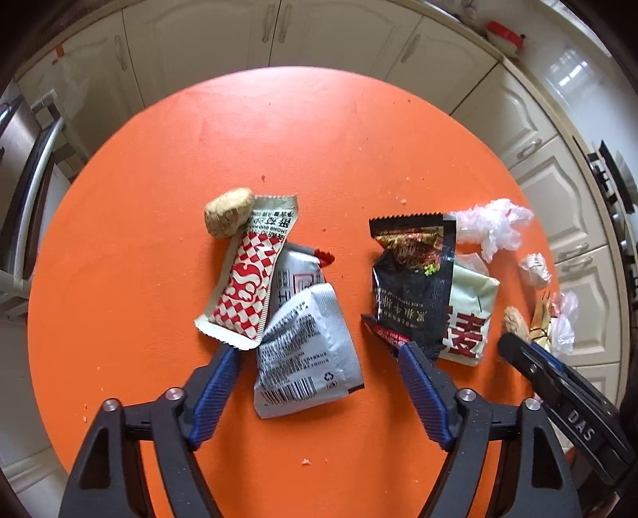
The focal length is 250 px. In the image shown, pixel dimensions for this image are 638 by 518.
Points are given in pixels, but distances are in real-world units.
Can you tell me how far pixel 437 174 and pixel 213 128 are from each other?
21.1 centimetres

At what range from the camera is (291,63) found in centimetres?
65.8

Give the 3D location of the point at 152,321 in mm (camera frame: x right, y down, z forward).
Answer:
(-103, 28, 130)

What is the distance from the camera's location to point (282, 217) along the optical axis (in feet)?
0.42

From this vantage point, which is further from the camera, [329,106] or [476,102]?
[476,102]

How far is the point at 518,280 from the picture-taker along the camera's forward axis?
0.718 feet

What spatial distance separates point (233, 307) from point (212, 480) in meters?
0.12

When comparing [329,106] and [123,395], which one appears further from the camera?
[329,106]

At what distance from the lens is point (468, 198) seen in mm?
221

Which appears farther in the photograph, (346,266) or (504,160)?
(504,160)

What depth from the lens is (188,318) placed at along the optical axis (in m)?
0.14

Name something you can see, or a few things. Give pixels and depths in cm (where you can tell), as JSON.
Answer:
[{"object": "red-checked wrapper", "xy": [249, 279], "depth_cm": 12.4}, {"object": "black wrapper", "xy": [412, 279]}, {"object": "grey barcode wrapper", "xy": [307, 354], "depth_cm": 11.7}]

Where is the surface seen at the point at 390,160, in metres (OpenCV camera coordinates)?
(0.064, -0.103, 0.202)

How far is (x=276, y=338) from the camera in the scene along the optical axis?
0.12 meters

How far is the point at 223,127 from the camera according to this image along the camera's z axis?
0.563 ft

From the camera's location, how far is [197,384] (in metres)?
0.08

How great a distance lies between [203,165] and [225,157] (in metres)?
0.02

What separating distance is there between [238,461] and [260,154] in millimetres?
214
